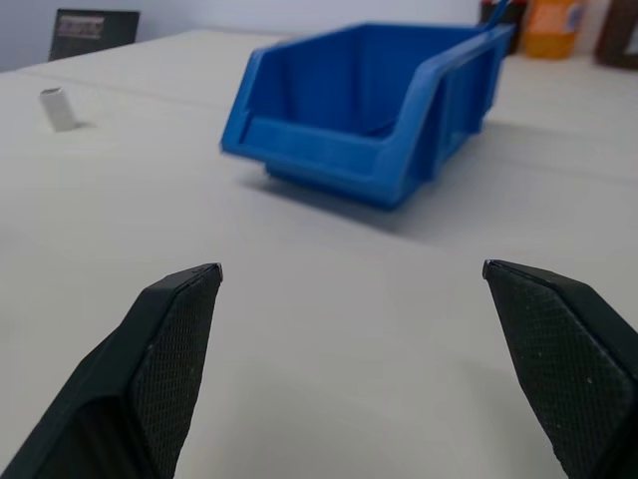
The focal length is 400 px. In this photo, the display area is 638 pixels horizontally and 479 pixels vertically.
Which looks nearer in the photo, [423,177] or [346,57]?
[423,177]

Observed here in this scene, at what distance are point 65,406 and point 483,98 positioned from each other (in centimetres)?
29.0

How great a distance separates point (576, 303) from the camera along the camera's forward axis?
71 mm

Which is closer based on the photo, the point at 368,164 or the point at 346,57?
the point at 368,164

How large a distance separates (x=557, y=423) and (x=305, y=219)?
0.166 metres

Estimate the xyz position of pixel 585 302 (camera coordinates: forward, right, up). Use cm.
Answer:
(7.1, 5.0, -1.2)

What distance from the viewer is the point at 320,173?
21.0cm

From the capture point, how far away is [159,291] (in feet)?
0.249

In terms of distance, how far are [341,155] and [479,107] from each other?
5.17 inches

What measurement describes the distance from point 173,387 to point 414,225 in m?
0.168

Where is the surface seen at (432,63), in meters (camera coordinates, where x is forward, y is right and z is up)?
(0.200, 0.061, 0.091)

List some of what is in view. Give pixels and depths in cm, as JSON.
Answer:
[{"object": "bin", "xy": [369, 95], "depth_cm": 33.5}, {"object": "coupler", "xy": [59, 109], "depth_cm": 35.4}]

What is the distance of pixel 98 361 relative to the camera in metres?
0.060

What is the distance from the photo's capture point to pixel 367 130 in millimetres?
341

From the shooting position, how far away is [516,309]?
8.8cm

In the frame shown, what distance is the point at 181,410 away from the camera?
0.074 m

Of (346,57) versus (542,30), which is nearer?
(346,57)

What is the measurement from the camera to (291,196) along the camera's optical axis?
24.5cm
